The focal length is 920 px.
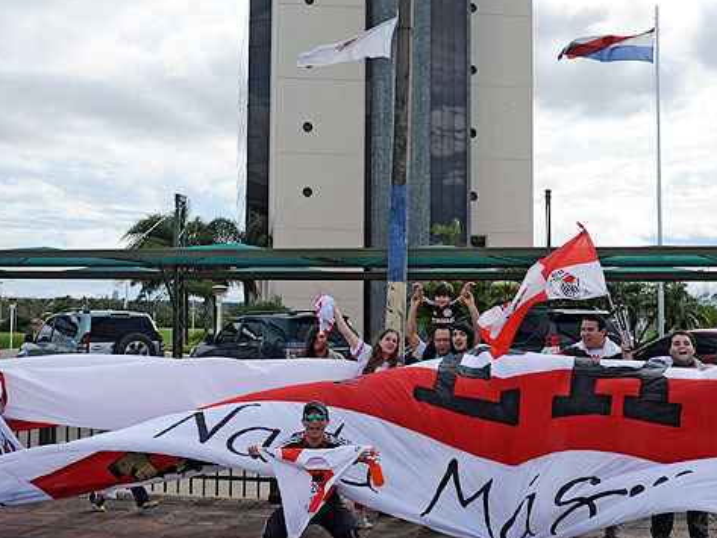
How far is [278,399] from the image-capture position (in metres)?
7.77

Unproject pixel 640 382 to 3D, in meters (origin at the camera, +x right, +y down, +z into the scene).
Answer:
(2.20, 0.89, 7.35)

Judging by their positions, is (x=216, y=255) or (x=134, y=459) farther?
(x=216, y=255)

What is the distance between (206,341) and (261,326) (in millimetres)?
1656

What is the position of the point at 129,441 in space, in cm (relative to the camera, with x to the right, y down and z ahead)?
(-179, 135, 719)

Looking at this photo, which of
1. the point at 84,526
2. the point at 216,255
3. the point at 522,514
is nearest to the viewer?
the point at 522,514

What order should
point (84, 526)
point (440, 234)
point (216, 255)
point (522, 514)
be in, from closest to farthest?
point (522, 514) < point (84, 526) < point (216, 255) < point (440, 234)

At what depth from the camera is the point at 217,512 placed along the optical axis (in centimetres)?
894

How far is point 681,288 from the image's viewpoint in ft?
131

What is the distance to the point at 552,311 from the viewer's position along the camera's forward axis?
1580 cm

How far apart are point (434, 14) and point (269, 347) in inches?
1106

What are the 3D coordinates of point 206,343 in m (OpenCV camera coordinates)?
(-3.05, 1.49, 18.46)

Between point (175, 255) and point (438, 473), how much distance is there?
257 inches

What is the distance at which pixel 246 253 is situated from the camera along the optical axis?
12.7 metres

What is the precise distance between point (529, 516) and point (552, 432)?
2.16 feet

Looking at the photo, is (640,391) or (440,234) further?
(440,234)

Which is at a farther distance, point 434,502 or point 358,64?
point 358,64

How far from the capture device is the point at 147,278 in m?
15.1

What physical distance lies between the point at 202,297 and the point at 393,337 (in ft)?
120

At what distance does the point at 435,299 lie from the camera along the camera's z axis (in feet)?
28.8

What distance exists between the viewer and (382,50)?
12.4m

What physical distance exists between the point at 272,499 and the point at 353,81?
34885 millimetres

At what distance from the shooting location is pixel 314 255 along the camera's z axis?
41.5ft
